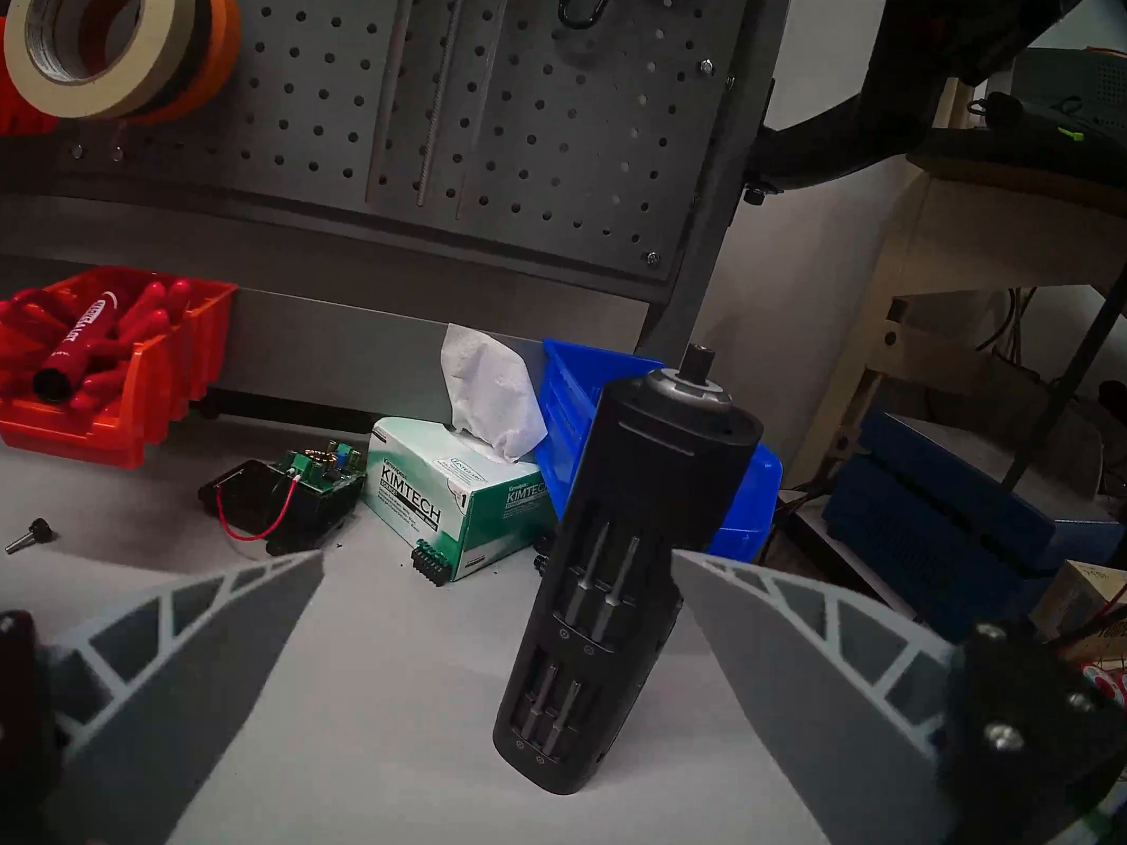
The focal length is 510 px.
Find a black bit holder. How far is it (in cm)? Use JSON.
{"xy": [622, 588], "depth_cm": 19.1}
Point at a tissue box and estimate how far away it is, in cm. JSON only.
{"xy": [459, 493], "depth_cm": 34.0}
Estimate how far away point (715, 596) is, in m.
0.09
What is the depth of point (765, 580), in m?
0.08
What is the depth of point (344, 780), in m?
0.22
